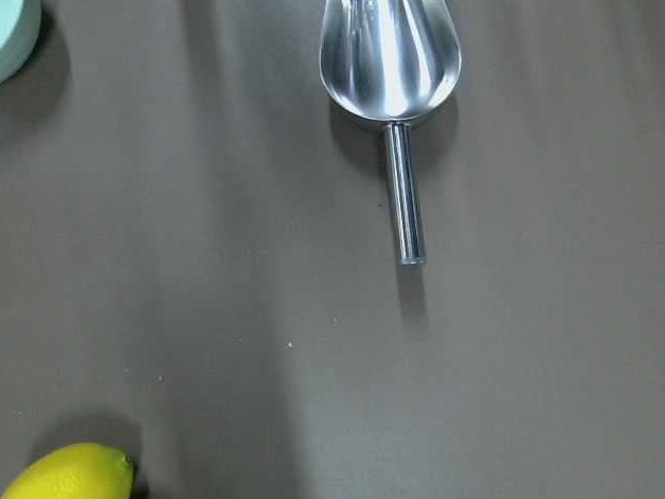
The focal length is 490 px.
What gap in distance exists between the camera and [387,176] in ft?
1.193

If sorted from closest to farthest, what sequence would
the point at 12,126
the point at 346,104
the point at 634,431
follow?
the point at 346,104 → the point at 634,431 → the point at 12,126

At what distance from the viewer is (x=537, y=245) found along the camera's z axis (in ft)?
1.172

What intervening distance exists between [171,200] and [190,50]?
116 millimetres

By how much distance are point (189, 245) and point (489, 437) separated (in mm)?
258

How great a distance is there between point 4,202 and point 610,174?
1.483ft

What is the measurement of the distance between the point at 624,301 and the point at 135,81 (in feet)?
1.307

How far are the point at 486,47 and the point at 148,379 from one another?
1.154ft

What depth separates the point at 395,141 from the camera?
1.058 ft

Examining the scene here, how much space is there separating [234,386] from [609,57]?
37.0 centimetres

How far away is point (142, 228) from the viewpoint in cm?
36.5

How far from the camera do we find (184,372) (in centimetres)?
35.7

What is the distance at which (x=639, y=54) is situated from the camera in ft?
1.194

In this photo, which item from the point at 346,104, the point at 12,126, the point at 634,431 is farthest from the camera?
the point at 12,126

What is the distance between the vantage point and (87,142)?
0.370m

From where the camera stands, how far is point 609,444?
13.68 inches

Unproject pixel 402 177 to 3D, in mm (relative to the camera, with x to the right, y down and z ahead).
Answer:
(46, -47, 317)

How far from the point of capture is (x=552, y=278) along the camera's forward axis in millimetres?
356

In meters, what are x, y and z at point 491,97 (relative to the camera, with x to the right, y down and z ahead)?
(0.119, -0.113, 0.365)

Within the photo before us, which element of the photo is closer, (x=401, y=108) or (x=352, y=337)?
(x=401, y=108)

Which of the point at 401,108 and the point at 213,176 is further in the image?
the point at 213,176

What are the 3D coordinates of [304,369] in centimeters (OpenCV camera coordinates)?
(-2.0, 8.7, 35.6)
